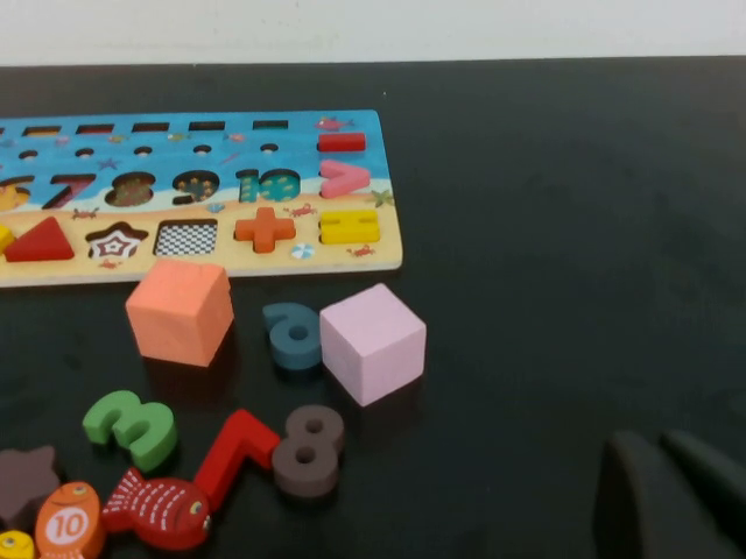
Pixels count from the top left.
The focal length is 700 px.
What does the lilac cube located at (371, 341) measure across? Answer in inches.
2.2 inches
